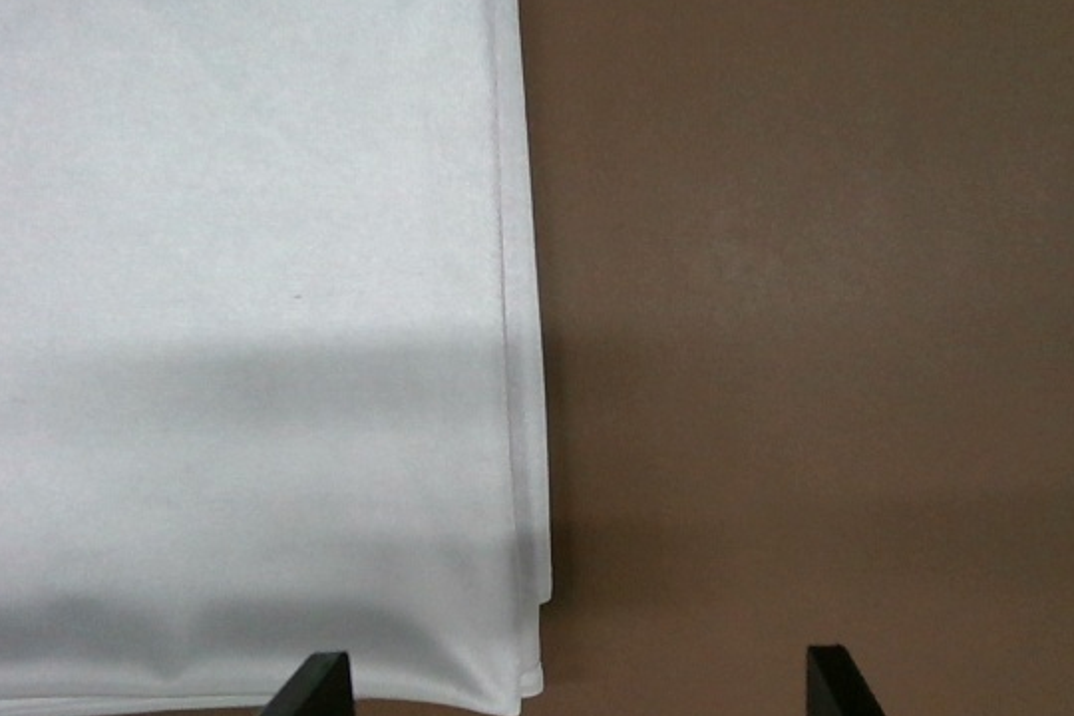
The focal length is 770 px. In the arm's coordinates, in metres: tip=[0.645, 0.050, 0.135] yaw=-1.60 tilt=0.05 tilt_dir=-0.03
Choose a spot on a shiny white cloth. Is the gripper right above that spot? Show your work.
Shiny white cloth: at (267, 394)
Going straight down, the gripper lands at: (601, 507)
Error right in the picture ≈ -0.126 m
Error up in the picture ≈ 0.046 m
Picture right, in the arm's axes = (cos(yaw), sin(yaw)) = (cos(-1.60), sin(-1.60)) = (-0.029, -1.000)
Picture up, in the arm's axes = (-sin(yaw), cos(yaw)) = (1.000, -0.029)
Move = error right × picture right + error up × picture up = -0.126 × (-0.029, -1.000) + 0.046 × (1.000, -0.029) = (0.050, 0.125) m
Goal = tip + move = (0.645, 0.050) + (0.050, 0.125) = (0.695, 0.175) m
Distance to move = √(0.050² + 0.125²) = 0.135 m
Lined up (within 0.02 m)? 0.135 ≥ 0.02, so no
